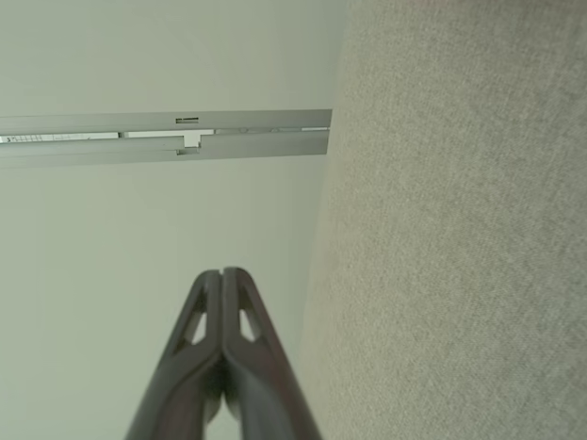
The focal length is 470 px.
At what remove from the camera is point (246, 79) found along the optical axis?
63.8 cm

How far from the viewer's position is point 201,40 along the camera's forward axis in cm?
59.9

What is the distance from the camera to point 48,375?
797mm

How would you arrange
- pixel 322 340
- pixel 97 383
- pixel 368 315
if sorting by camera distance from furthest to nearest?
pixel 97 383
pixel 322 340
pixel 368 315

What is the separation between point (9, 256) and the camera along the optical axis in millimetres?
676

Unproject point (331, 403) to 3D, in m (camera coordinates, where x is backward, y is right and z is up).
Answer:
(-0.405, 0.032, -0.160)

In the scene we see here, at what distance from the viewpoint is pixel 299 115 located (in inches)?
26.56

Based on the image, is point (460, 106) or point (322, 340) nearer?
point (460, 106)

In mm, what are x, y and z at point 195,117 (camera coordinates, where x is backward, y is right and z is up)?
(-644, -137, 143)

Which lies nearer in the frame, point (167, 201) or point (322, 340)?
point (322, 340)

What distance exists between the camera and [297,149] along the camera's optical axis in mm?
691

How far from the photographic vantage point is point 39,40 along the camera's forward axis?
55.3 cm

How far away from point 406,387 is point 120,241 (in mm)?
548

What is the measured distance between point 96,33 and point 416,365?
53.9 cm

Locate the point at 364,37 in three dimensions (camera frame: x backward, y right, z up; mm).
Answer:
(-312, 43, 114)

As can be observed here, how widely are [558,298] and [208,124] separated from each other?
0.549 m

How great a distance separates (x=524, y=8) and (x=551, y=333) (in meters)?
0.113

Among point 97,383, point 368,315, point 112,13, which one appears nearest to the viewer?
point 368,315

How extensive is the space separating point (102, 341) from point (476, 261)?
2.413 feet

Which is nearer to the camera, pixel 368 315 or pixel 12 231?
pixel 368 315

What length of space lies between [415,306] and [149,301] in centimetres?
59.8

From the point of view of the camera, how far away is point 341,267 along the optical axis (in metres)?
0.364

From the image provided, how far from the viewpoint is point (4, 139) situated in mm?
601
